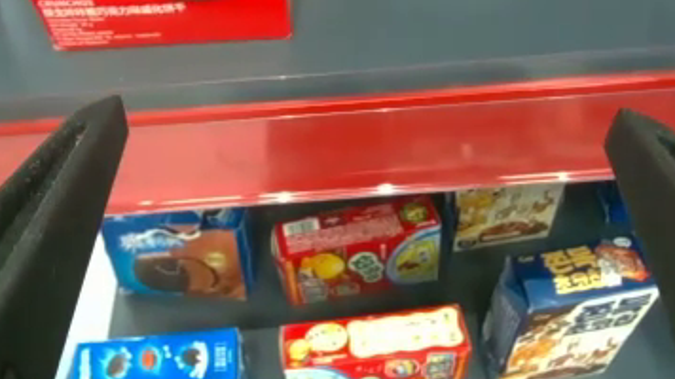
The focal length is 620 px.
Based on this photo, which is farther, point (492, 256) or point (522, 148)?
point (492, 256)

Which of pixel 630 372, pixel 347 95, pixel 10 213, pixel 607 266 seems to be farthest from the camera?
pixel 630 372

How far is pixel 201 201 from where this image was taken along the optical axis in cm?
23.7

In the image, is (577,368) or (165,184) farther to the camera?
(577,368)

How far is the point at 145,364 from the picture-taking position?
49.5 centimetres

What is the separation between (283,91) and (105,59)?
0.237ft

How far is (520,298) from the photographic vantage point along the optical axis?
46.1cm

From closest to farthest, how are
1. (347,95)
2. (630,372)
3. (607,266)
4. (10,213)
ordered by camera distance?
(10,213) < (347,95) < (607,266) < (630,372)

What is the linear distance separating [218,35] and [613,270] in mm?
361

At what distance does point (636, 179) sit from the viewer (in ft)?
0.379

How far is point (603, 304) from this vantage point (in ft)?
1.527

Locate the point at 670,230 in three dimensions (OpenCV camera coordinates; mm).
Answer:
(56, 7, 105)

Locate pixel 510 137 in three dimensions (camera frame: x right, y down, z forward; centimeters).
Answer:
(6.5, -2.0, 23.2)

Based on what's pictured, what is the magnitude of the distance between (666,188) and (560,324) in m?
0.402

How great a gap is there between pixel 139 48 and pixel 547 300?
342 millimetres

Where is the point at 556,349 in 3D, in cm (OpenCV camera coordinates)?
(18.0, 13.1, 51.4)

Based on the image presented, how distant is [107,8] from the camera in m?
0.221

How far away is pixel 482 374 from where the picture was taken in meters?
0.570

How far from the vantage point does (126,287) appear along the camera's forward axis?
63.3 centimetres

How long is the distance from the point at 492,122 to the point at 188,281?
45.6cm

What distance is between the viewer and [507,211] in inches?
24.88

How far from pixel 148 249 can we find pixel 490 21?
0.443m

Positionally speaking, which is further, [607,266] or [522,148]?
[607,266]
